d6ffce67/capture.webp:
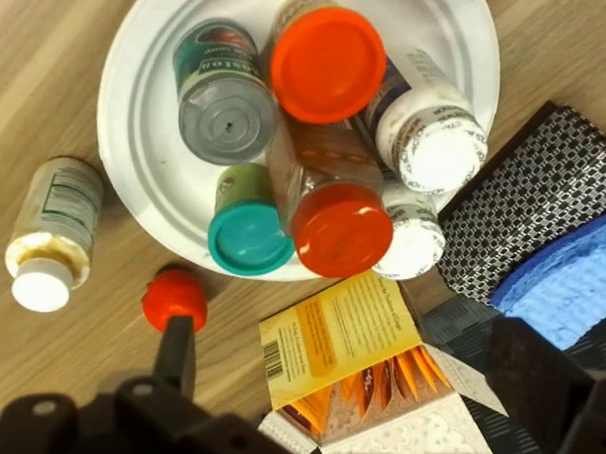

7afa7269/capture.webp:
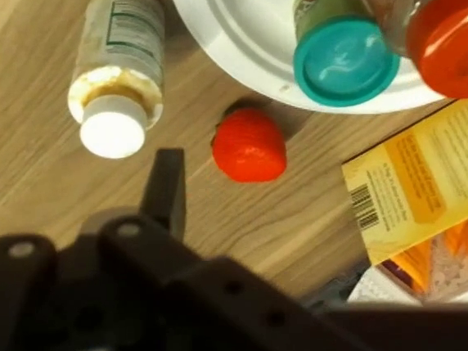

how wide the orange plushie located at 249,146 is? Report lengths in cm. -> Roughly 4.2 centimeters.
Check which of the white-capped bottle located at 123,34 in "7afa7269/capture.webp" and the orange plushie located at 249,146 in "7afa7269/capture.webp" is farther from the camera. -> The orange plushie, by depth.
